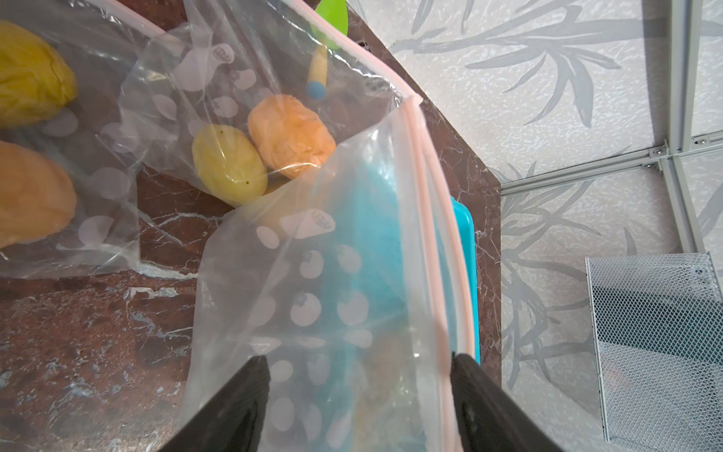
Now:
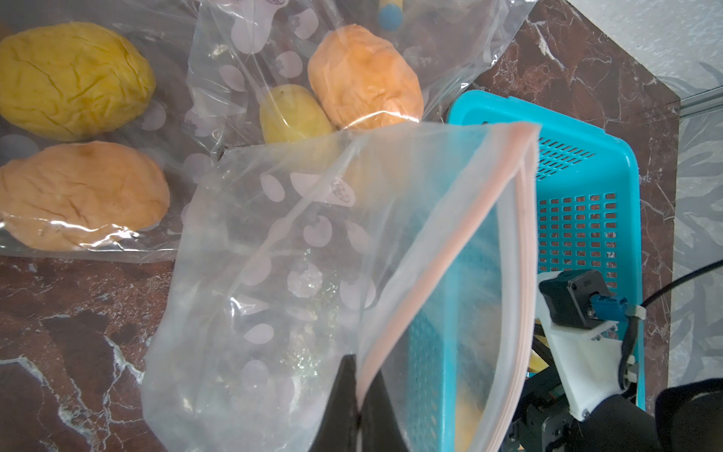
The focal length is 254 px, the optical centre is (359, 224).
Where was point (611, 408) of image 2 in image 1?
moved
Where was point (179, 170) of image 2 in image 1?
[84, 181]
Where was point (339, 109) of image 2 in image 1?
[274, 155]
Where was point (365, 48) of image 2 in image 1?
[298, 116]
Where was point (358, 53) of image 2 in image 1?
[293, 118]
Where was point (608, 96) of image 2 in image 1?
[461, 174]
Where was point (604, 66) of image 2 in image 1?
[459, 155]
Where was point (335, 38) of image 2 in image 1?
[274, 103]
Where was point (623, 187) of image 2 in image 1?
[466, 237]
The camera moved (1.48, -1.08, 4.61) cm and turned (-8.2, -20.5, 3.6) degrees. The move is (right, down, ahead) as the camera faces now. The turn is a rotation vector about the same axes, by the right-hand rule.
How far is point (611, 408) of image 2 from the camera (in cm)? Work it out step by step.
Same point in image 1: it moved, so can't triangulate
Estimated depth ~ 17.4 cm
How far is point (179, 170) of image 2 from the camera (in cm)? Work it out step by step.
Same point in image 1: (84, 181)
Lens distortion: small
Corrected for the turn = (84, 181) rotated by (8.2, 20.5, -3.6) degrees = (224, 169)
Shift in x = 224 - 179 = 45 px
Pixels from centre = 224 - 359 = -135 px
Depth = (focal length * move right - pixels from centre * move ahead) / shift = (254 * 1.48 - (-135) * 4.61) / 45 = (375.92 - (-622.35)) / 45 = 998.27 / 45 = 22.2 cm
